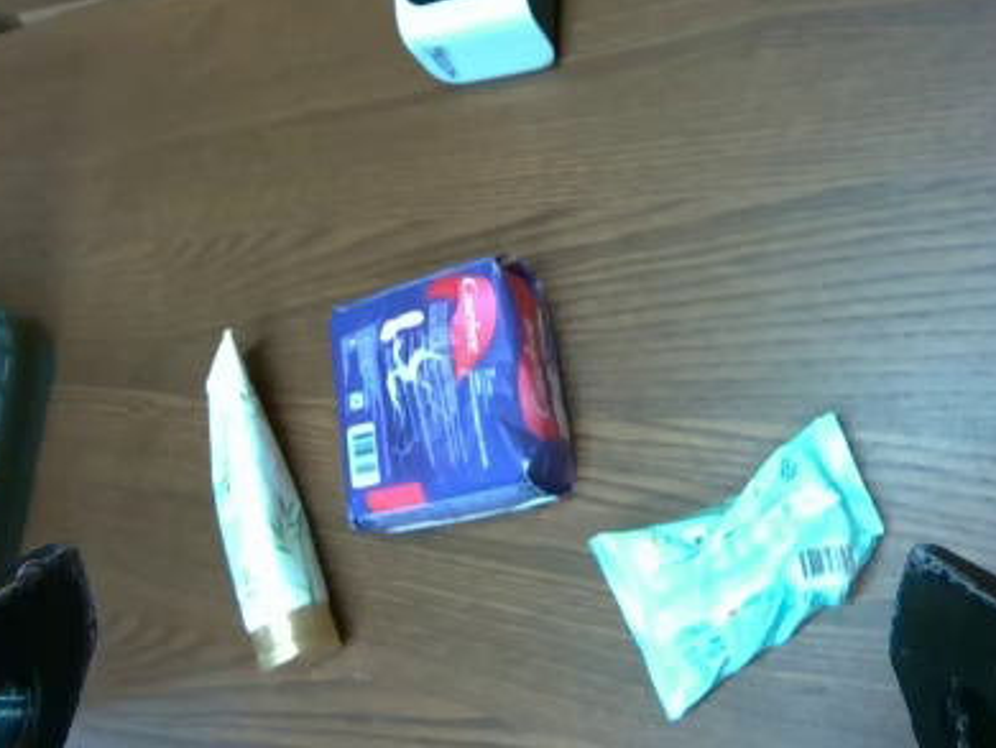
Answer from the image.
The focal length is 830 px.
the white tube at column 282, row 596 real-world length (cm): 21
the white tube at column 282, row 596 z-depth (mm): 478
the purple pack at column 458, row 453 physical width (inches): 5
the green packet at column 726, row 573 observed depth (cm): 37
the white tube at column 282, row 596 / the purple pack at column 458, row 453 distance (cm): 15
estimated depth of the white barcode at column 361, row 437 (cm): 46
